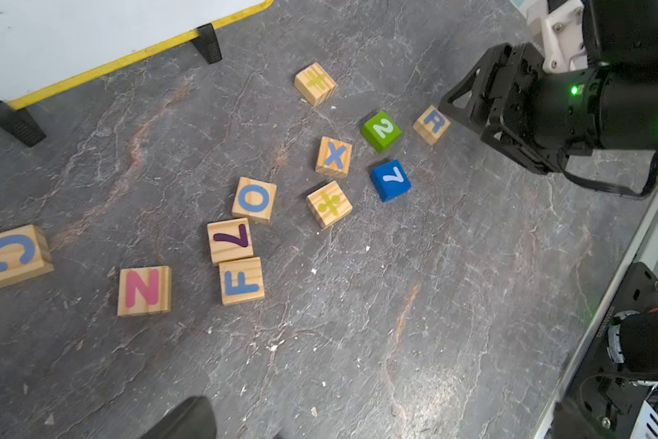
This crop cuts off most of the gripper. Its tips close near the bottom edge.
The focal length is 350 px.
required lateral move for the blue cube at pixel (391, 180): right
the plus-sign block at pixel (314, 82) left/right of gripper: left
gripper lateral delta to the whiteboard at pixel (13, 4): left: 23.7 cm
Wrist image vertical direction from the gripper's centerline for the whiteboard: up
the green cube at pixel (380, 130) distance from fingertips: 28.9 cm
the plus-sign block at pixel (314, 82) up/down from approach axis (gripper frame): up: 4.7 cm
